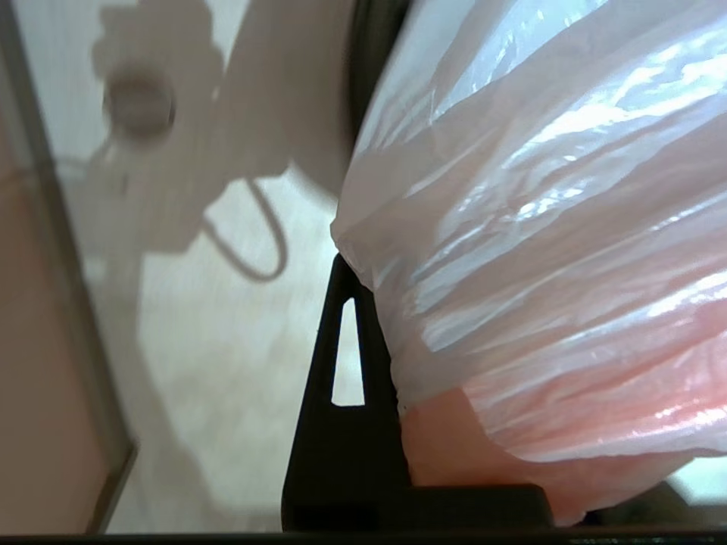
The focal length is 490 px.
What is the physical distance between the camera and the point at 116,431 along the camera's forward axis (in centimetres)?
50.3

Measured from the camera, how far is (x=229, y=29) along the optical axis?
35.0cm

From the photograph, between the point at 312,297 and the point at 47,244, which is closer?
the point at 47,244

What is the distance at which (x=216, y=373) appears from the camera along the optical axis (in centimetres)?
50.6

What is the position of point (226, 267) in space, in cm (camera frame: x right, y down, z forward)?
(-12.5, -0.5, 43.8)

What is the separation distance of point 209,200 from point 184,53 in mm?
113

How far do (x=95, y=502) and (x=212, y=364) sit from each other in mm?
175

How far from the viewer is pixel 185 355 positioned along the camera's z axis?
0.489m

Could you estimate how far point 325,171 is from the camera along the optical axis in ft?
1.387

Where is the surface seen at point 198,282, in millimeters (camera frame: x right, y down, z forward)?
(-152, 9, 439)

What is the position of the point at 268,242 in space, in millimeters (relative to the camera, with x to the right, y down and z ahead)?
(-86, -27, 437)

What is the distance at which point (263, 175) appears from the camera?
402mm

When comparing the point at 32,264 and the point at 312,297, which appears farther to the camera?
the point at 312,297

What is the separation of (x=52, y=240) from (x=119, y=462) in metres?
0.259

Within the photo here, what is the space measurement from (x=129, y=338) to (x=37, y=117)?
0.703ft

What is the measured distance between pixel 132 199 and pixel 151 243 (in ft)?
0.135

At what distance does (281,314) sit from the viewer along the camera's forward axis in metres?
0.487

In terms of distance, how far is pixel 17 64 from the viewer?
33.1cm

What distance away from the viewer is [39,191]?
36.4cm

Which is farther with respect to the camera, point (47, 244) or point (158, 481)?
point (158, 481)

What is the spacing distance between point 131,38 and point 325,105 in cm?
14.9
